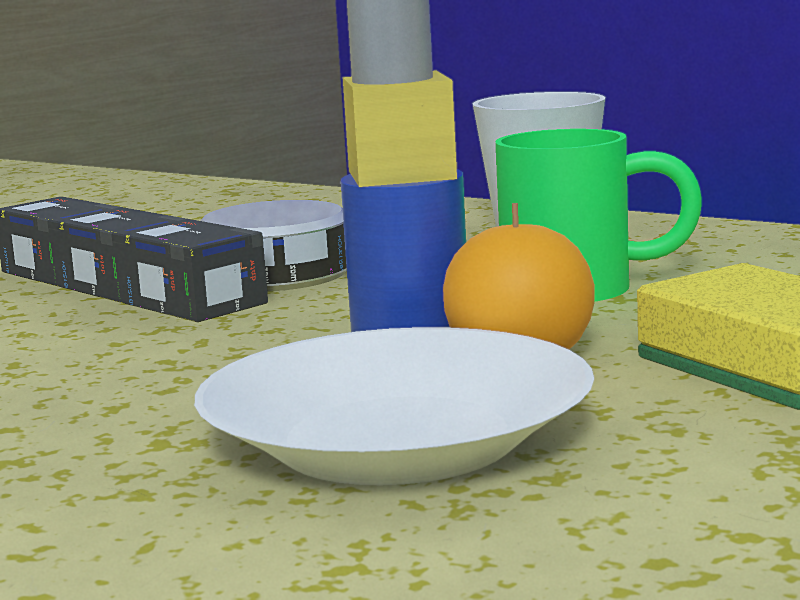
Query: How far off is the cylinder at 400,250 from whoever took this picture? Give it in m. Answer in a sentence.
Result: Judging by eye, the cylinder at 400,250 is 0.67 meters from the camera.
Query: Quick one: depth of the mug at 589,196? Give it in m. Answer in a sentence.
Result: From the viewpoint of this photo, the mug at 589,196 is 0.74 meters away.
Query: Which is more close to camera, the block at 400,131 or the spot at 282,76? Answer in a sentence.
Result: Comparing how far the block at 400,131 and the spot at 282,76 are from the camera, the nearer is the block at 400,131.
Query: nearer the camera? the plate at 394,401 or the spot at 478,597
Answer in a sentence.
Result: For the plate at 394,401 versus the spot at 478,597, closer to the camera is the spot at 478,597.
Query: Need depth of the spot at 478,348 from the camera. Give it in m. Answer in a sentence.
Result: In this image, the depth of the spot at 478,348 is roughly 0.62 meters.
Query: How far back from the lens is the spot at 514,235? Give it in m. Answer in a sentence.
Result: The image puts the spot at 514,235 at a depth of 0.64 meters.
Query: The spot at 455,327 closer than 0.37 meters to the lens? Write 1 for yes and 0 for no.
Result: 0
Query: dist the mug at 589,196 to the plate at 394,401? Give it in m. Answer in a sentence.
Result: A straight line from the mug at 589,196 to the plate at 394,401 would be 0.19 meters long.
